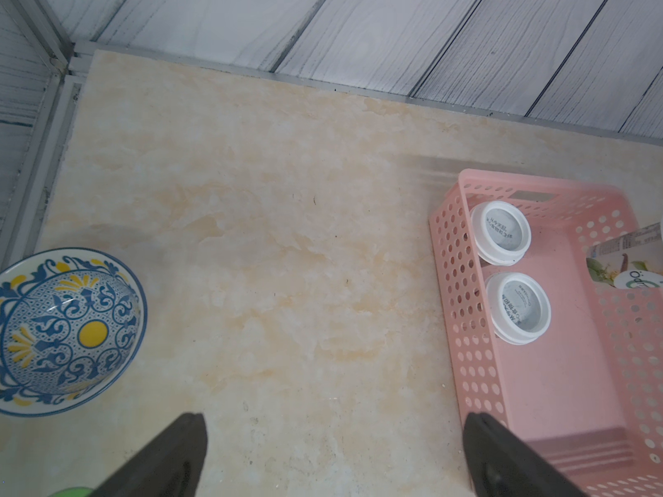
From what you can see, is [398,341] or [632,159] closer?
[398,341]

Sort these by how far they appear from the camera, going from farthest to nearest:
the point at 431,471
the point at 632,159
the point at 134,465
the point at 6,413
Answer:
the point at 632,159 > the point at 431,471 > the point at 6,413 > the point at 134,465

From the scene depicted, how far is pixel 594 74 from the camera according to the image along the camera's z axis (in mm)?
478

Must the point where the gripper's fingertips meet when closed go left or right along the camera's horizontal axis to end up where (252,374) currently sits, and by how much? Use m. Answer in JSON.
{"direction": "left", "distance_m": 0.077}

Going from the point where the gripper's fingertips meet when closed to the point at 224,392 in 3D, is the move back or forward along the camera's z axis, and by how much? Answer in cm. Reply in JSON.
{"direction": "forward", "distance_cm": 16.9}

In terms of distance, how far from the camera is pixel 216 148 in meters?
0.354

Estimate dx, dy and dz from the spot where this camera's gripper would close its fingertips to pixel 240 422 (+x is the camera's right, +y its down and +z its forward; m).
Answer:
(-0.085, 0.100, 0.163)

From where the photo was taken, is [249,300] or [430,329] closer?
[249,300]

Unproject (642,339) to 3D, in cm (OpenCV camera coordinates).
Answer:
(37.1, 10.2, 33.6)

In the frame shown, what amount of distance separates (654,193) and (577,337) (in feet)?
1.248

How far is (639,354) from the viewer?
0.337 m

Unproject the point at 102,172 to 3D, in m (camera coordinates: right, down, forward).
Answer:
(-0.256, -0.078, 0.308)

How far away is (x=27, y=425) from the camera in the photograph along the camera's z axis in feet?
0.719

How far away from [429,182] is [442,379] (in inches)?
9.88

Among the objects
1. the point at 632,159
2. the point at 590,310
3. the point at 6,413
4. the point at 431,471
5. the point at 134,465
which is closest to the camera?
the point at 134,465

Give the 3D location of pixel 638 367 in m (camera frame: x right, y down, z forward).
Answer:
(0.368, 0.134, 0.336)

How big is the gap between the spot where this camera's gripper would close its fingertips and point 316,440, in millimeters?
213

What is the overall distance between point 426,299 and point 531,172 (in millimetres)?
306

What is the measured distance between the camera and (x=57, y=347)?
23.6 cm

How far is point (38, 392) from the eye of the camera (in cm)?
20.3

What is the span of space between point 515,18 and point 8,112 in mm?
639

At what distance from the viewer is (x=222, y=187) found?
33.7cm

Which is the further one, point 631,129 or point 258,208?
point 631,129

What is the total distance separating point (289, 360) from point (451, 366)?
0.189 meters

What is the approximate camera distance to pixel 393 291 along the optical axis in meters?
0.341

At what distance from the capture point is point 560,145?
1.696ft

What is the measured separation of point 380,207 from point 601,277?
0.859 ft
